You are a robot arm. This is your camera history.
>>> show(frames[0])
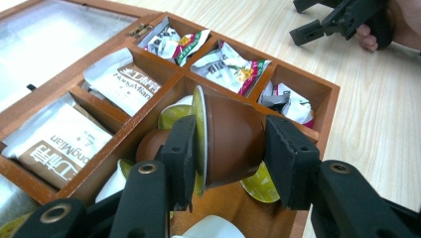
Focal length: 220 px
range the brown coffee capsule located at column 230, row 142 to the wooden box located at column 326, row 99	146 millimetres
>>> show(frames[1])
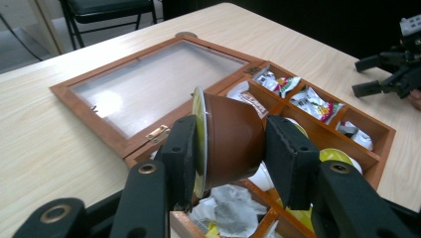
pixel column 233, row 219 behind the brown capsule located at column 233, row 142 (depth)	86 millimetres
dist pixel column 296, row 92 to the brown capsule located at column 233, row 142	235 millimetres
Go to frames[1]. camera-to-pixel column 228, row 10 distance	589 millimetres
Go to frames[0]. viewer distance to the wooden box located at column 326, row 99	196 millimetres
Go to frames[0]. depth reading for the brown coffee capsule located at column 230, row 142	90 millimetres
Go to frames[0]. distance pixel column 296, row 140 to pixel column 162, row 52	165 millimetres
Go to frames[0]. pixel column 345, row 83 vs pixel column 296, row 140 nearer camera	pixel column 296, row 140
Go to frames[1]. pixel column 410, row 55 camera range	353 millimetres
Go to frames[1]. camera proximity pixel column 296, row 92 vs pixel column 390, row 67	pixel column 296, row 92
